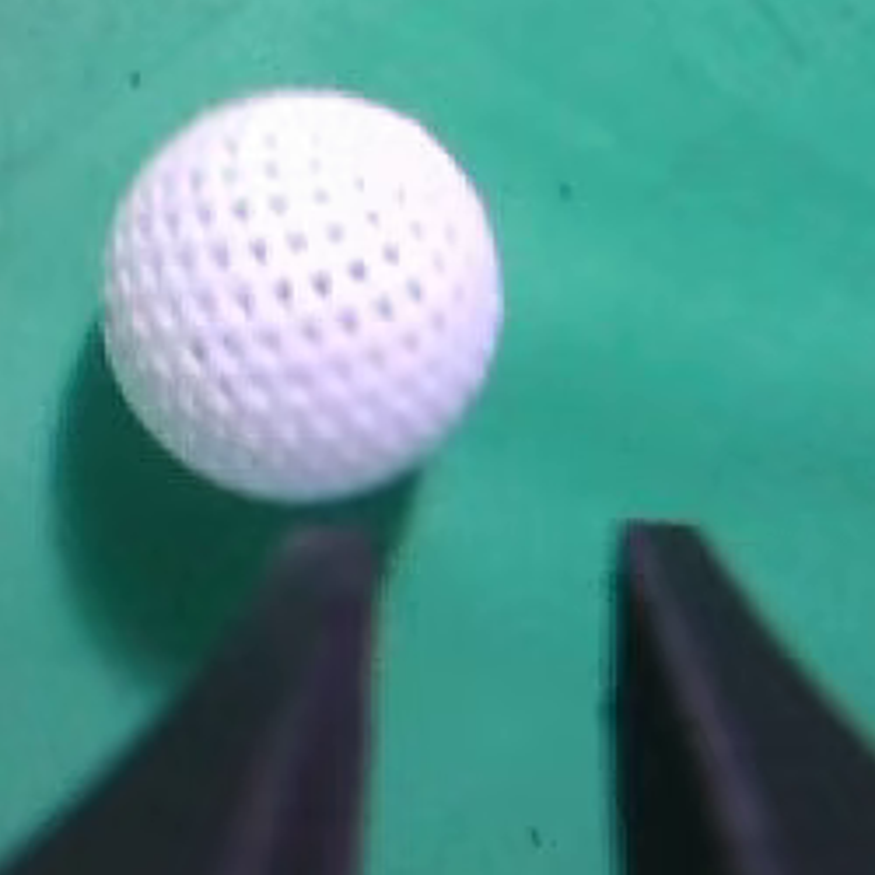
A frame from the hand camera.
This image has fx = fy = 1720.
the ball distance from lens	15 cm
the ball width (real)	4 cm
